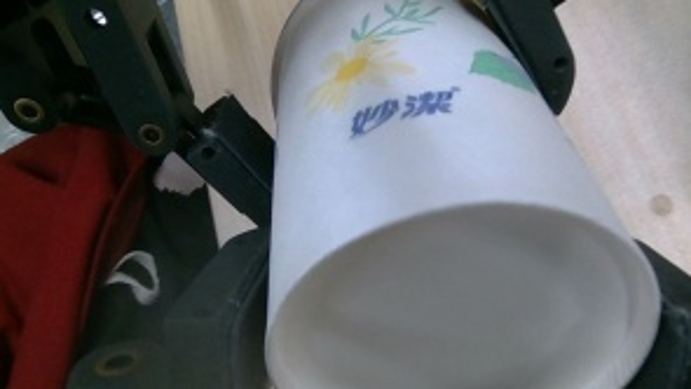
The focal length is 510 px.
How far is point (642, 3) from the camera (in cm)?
16.2
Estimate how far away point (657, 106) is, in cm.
15.4
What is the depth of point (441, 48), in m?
0.07
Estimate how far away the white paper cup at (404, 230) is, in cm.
6.4
